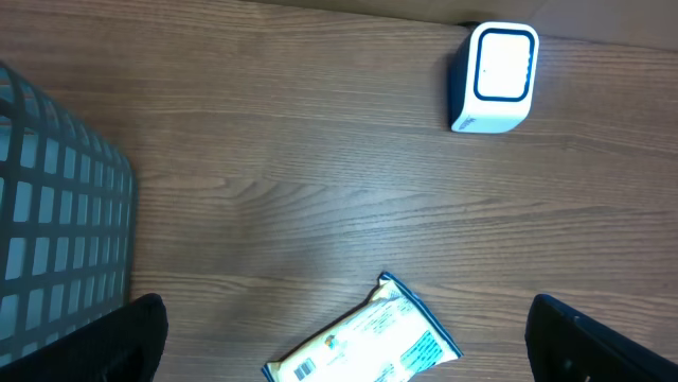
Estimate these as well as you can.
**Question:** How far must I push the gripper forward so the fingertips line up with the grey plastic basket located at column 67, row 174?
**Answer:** 175 millimeters

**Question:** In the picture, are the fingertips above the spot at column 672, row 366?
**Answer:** yes

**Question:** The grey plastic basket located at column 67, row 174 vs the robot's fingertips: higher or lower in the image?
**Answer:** higher

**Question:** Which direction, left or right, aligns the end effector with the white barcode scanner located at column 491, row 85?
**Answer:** right

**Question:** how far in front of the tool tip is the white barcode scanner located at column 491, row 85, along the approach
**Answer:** 366 millimeters

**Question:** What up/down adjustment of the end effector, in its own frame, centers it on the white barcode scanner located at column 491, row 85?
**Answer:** 4 millimeters up

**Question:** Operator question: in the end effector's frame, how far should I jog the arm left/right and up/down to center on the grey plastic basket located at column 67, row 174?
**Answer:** 215 millimeters left, then 33 millimeters down

